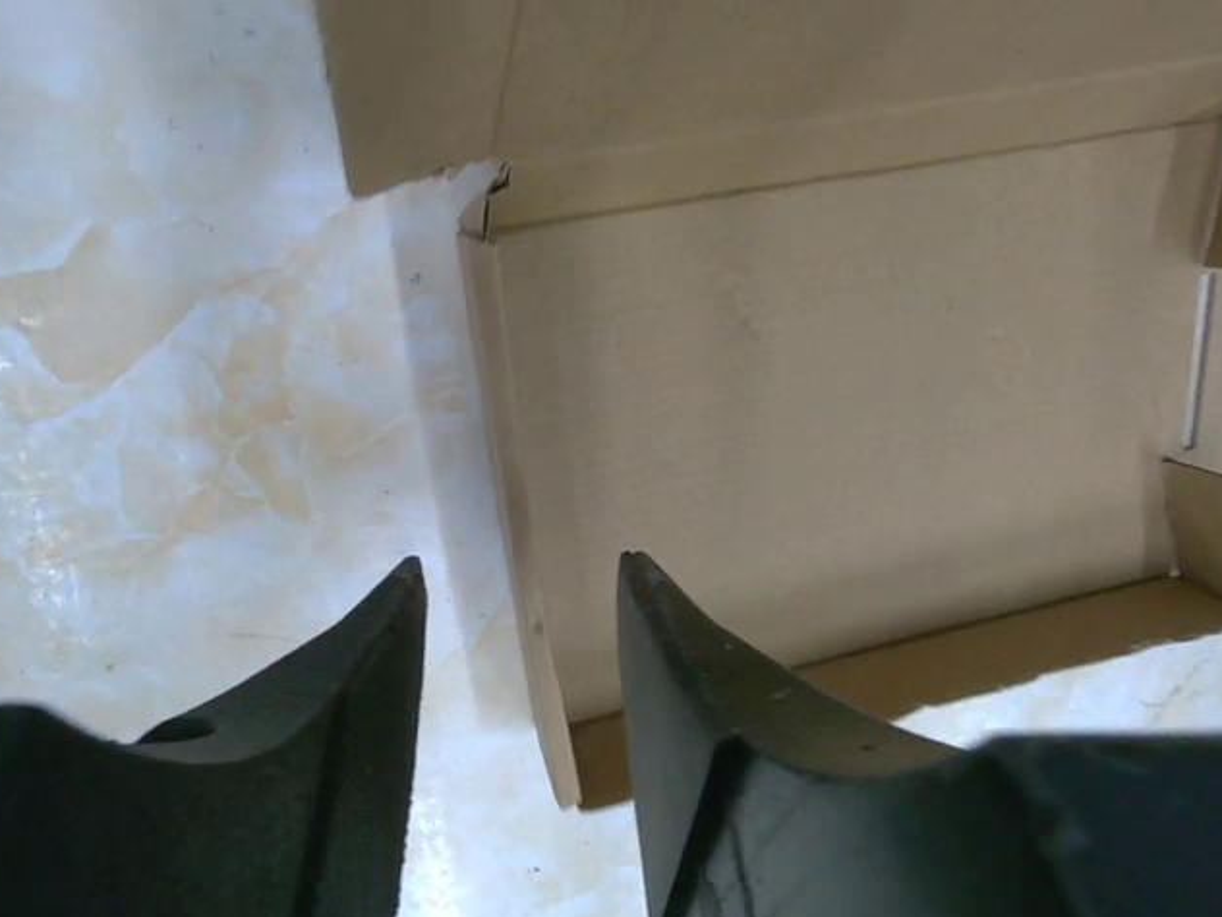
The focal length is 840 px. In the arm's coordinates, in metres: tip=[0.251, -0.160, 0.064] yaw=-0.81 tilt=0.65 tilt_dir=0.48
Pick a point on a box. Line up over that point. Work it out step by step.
Box: pixel (884, 372)
Going straight down, the gripper lands at: (480, 491)
Error right in the image: about 0.103 m
Error up in the image: about 0.026 m
Image right, in the arm's axes = (cos(yaw), sin(yaw)) = (cos(-0.81), sin(-0.81)) = (0.689, -0.724)
Image up, in the arm's axes = (-sin(yaw), cos(yaw)) = (0.724, 0.689)
Move = error right * image right + error up * image up = 0.103 * (0.689, -0.724) + 0.026 * (0.724, 0.689) = (0.090, -0.057) m
Goal = tip + move = (0.251, -0.160) + (0.090, -0.057) = (0.341, -0.217) m
Distance to move = sqrt(0.090^2 + (-0.057)^2) = 0.107 m
Lined up already (within 0.02 m)? 0.107 >= 0.02, so no
